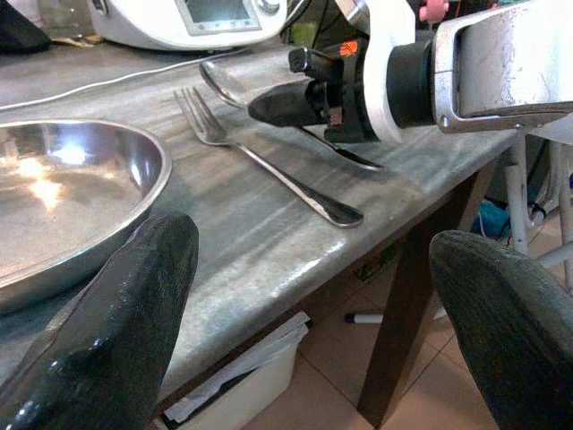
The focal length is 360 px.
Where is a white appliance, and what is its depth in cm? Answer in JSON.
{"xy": [154, 24], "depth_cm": 46.4}
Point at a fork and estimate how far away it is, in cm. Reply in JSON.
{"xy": [345, 217], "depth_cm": 21.1}
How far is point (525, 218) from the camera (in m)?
0.92
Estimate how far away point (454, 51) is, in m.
0.18
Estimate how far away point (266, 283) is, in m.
0.17
